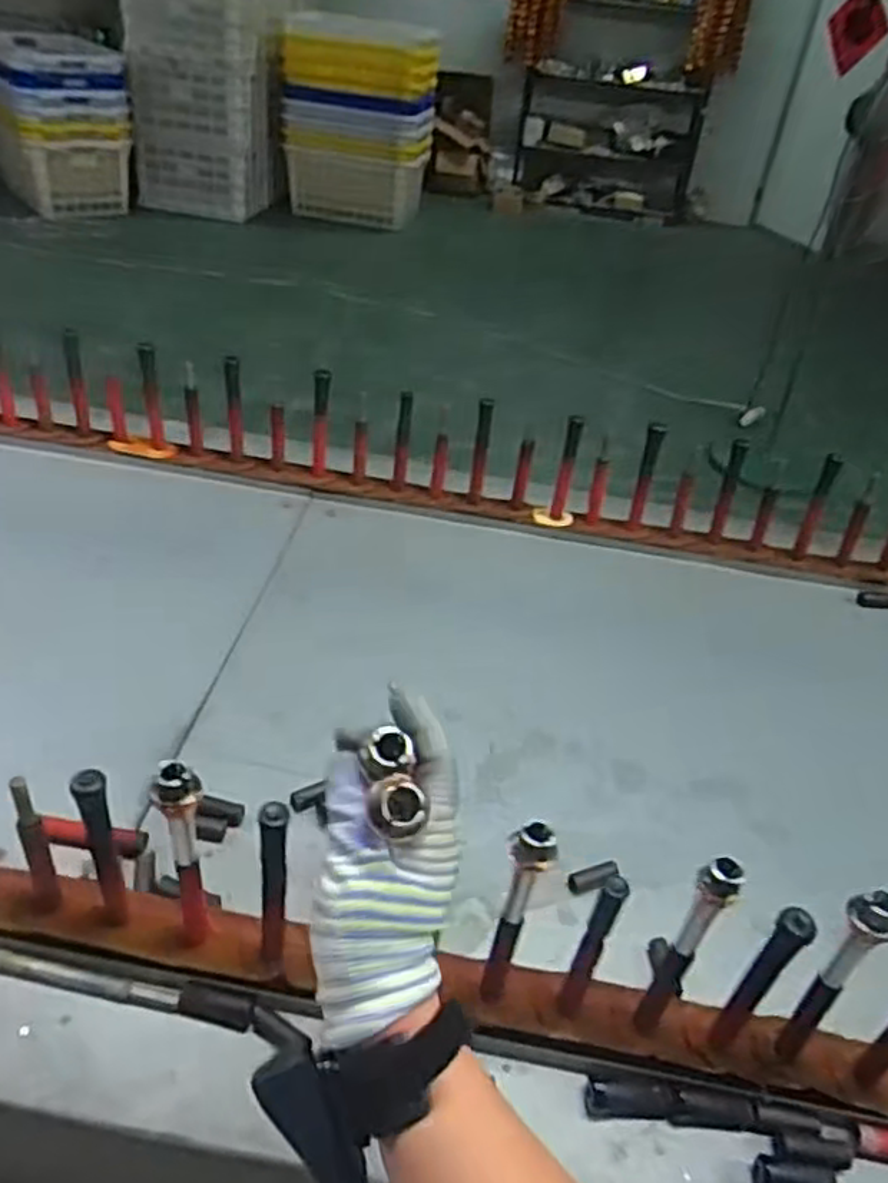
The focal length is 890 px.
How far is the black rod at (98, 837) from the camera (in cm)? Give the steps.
Edges: (85, 769), (116, 926)
Actual span ≈ 10.4 cm
Span in the image = √((116 − 85)² + (926 − 769)²) = 160 px
Depth = focal length × actual span / span in the image = 890 × 10.4 / 160 = 57.9 cm
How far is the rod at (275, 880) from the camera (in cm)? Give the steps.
Edges: (273, 801), (273, 981)
Actual span ≈ 11.5 cm
Span in the image = 981 − 801 = 180 px
Depth = focal length × actual span / span in the image = 890 × 11.5 / 180 = 56.9 cm
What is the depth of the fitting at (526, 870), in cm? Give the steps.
Edges: (533, 820), (521, 923)
Actual span ≈ 6.1 cm
Span in the image = √((533 − 521)² + (923 − 820)²) = 104 px
Depth = focal length × actual span / span in the image = 890 × 6.1 / 104 = 52.2 cm
